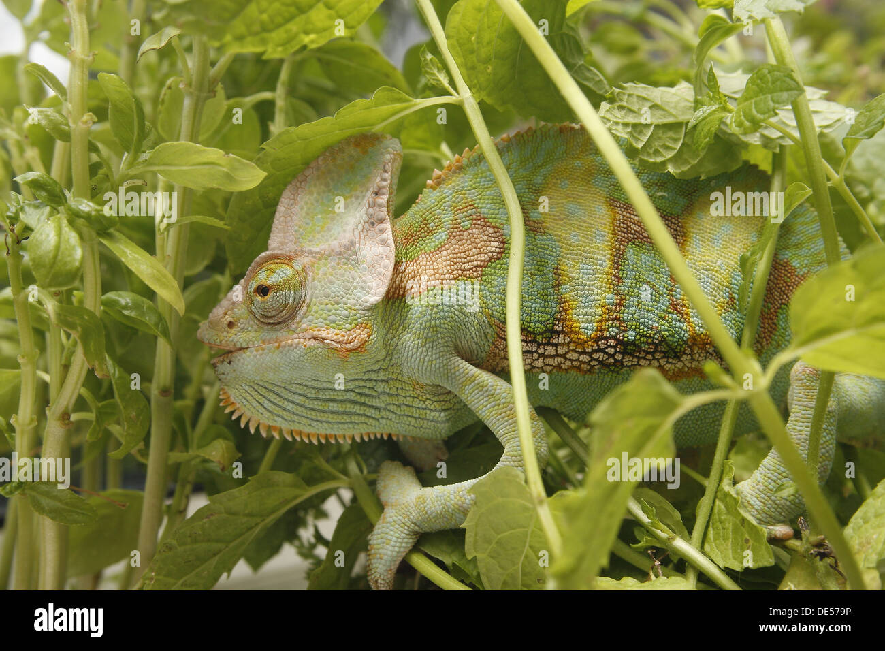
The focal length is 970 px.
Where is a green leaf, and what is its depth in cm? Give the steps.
Location: (298, 156)
Opposite edges: (226, 242), (395, 90)
Size in the image = √((395 − 226)² + (242 − 90)²) = 227 px
Real size ≈ 6.5 cm
Distance from the camera = focal length × real size / size in the image = 970 × 6.5 / 227 = 27.8 cm
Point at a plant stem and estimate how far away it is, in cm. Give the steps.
Location: (167, 351)
Opposite edges: (136, 577), (198, 36)
Size in the image = √((198 − 136)² + (577 − 36)²) = 545 px
Real size ≈ 15.9 cm
Distance from the camera = focal length × real size / size in the image = 970 × 15.9 / 545 = 28.3 cm
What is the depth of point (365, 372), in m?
0.280
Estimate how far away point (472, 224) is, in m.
0.284
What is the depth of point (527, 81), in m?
0.282
